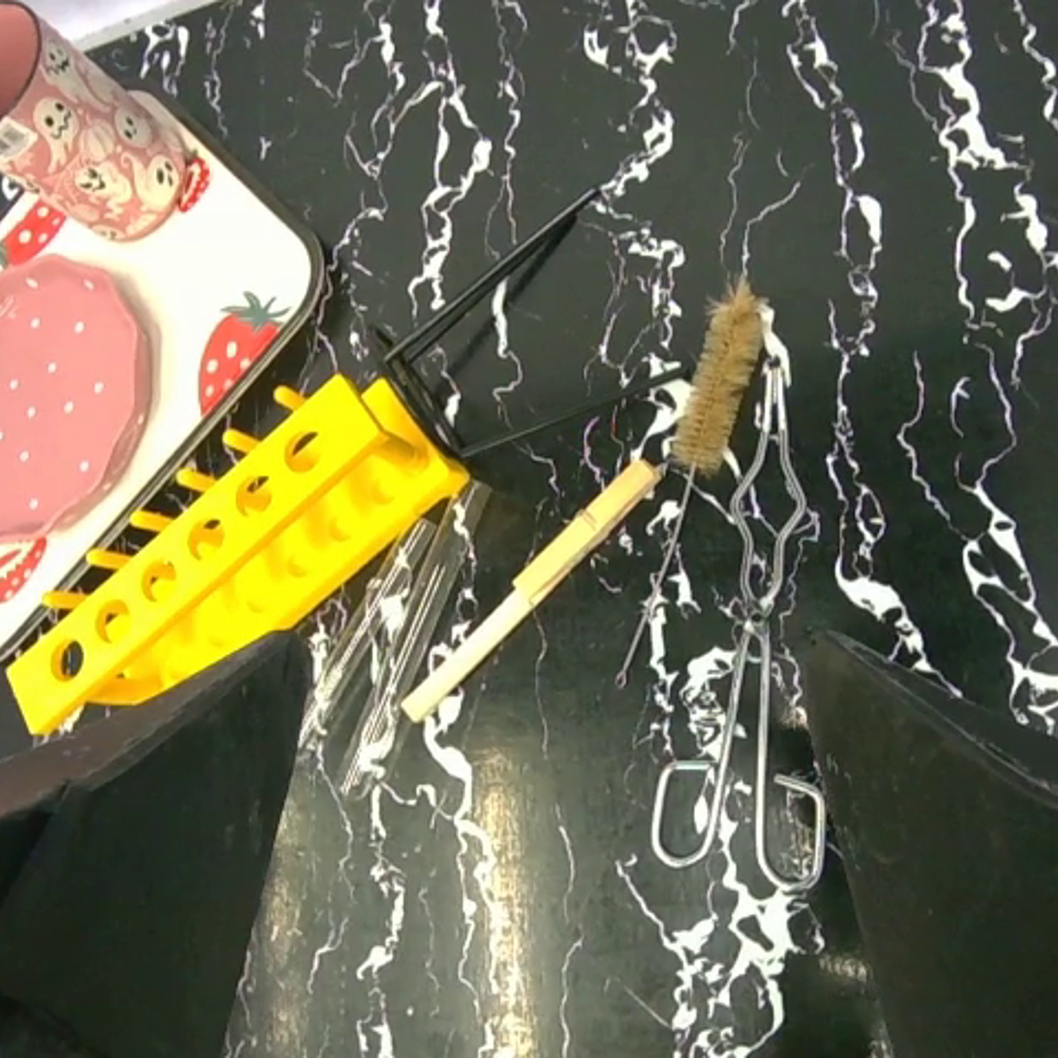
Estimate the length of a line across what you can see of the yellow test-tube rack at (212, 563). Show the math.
Physical size: about 23.9 cm
Opposite edges: (26, 721), (404, 410)
Size in pixels = sqrt((404 - 26)^2 + (721 - 410)^2) = 489 px
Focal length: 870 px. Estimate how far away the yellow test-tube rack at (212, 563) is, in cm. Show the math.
Distance = focal length * physical size / size in pixels = 870 * 23.9 / 489 = 42.5 cm
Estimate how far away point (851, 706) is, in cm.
12.4
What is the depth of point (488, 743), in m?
0.44
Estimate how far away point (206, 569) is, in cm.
40.1
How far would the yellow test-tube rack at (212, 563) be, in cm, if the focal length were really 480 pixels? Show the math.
Distance = focal length * physical size / size in pixels = 480 * 23.9 / 489 = 23.5 cm
